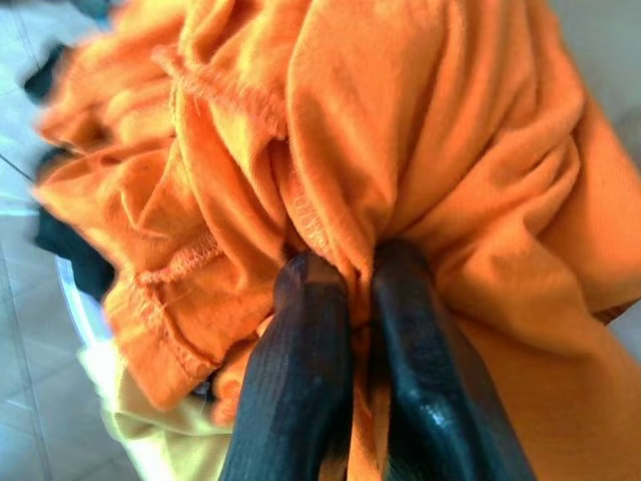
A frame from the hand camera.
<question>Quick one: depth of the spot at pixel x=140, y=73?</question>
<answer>133 mm</answer>
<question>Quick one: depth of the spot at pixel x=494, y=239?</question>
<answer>87 mm</answer>
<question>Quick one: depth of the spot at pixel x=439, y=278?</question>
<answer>91 mm</answer>
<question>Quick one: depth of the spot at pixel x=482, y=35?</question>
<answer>87 mm</answer>
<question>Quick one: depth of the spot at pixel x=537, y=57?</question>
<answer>97 mm</answer>
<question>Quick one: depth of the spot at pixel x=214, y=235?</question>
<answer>99 mm</answer>
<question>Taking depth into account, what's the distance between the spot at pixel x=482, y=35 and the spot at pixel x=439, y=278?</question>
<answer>53 mm</answer>
